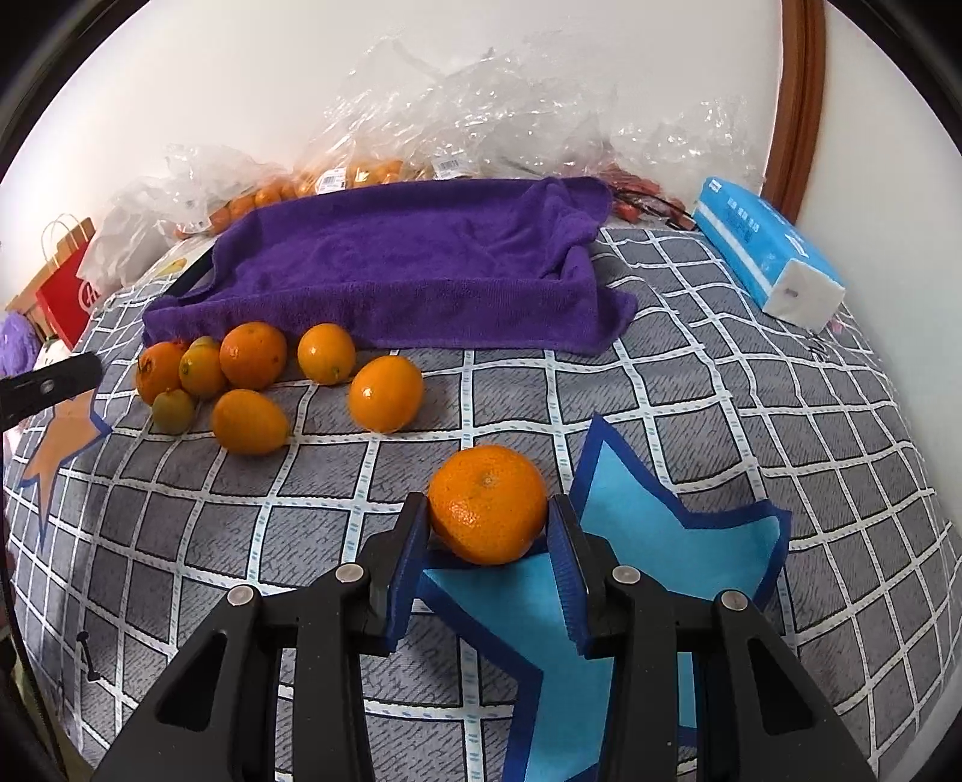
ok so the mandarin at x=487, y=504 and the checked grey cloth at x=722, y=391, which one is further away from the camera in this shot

The checked grey cloth

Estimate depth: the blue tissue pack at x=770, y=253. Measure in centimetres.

19.6 centimetres

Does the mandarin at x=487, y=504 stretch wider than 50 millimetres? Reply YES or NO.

NO

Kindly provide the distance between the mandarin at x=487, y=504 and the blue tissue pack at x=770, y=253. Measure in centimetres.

26.9 centimetres

